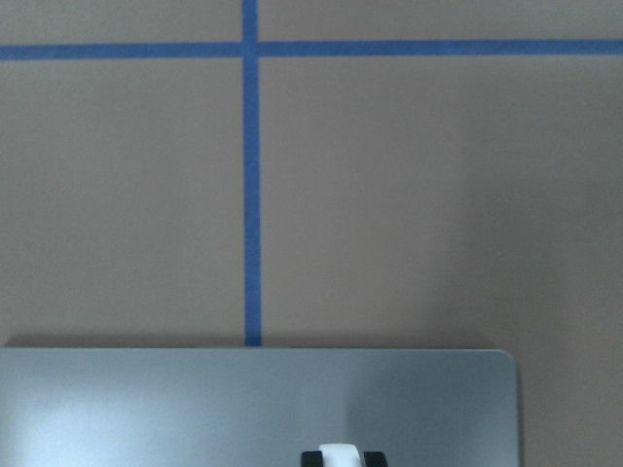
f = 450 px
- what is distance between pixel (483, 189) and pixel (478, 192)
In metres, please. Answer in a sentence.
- The Euclidean distance from pixel (483, 189) to pixel (478, 192) measures 0.003 m.
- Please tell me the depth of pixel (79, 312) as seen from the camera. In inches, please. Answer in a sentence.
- From where the picture was taken, pixel (79, 312) is about 10.7 in away.
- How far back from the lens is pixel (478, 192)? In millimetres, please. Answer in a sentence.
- Pixel (478, 192) sits 270 mm from the camera.
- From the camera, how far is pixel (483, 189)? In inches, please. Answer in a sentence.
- In camera coordinates, pixel (483, 189) has a depth of 10.6 in.
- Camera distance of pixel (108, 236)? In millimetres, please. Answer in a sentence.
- Pixel (108, 236) appears at a camera distance of 275 mm.
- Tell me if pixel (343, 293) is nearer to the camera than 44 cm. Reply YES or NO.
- YES
